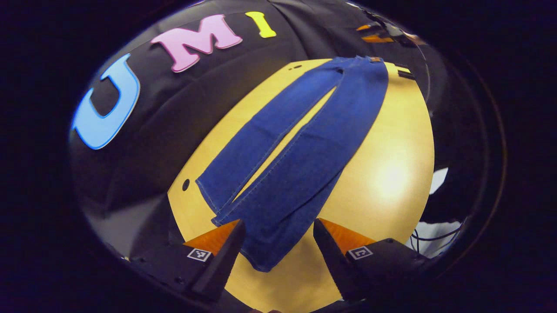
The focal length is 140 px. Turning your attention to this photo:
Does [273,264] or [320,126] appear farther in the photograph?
[320,126]

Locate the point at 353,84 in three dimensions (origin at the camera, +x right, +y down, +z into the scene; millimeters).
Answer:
(228, -253, 317)

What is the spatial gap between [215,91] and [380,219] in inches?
27.59

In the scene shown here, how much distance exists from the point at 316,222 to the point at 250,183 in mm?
180

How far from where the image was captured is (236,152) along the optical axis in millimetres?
362

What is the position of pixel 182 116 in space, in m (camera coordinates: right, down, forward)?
(-0.377, -0.188, 0.429)

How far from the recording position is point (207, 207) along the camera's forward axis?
29.4 centimetres

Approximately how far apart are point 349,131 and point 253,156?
0.732ft

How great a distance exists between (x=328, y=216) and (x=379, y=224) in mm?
83

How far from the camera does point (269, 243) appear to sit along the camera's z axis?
7.19 inches

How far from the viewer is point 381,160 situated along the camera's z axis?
18.9 centimetres

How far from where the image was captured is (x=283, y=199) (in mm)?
225

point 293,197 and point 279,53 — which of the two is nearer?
point 293,197

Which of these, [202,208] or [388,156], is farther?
[202,208]

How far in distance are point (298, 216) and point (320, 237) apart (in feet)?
0.291

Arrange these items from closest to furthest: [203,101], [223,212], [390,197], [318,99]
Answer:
[390,197], [223,212], [318,99], [203,101]

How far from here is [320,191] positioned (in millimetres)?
209

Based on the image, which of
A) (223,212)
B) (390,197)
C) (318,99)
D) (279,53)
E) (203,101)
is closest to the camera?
(390,197)

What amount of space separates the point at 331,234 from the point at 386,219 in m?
0.121

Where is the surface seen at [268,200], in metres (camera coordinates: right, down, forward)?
(-0.016, 0.083, 0.235)

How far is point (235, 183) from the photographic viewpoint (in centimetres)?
29.8

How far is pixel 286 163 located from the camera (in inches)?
10.47

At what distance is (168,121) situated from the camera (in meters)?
0.387
